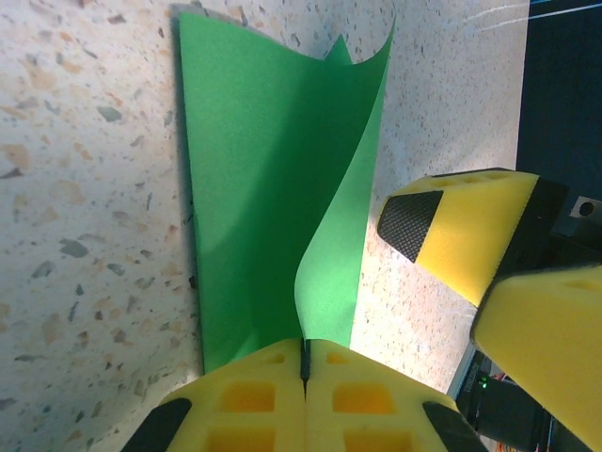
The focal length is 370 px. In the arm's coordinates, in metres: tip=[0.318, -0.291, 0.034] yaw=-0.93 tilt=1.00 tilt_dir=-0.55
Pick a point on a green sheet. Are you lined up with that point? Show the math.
Green sheet: pixel (283, 122)
Going straight down, the gripper lands at: (263, 344)
Gap right in the image ≈ 0.011 m
Gap up in the image ≈ 0.060 m
Image right, in the arm's axes = (cos(yaw), sin(yaw)) = (cos(-0.93), sin(-0.93)) = (0.598, -0.802)
Image up, in the arm's axes = (-sin(yaw), cos(yaw)) = (0.802, 0.598)
Move = gap right × image right + gap up × image up = 0.011 × (0.598, -0.802) + 0.060 × (0.802, 0.598) = (0.055, 0.027) m
New position = tip + move = (0.318, -0.291) + (0.055, 0.027) = (0.373, -0.264) m
Distance to move = √(0.055² + 0.027²) = 0.061 m
Lined up (within 0.02 m)? 0.061 ≥ 0.02, so no
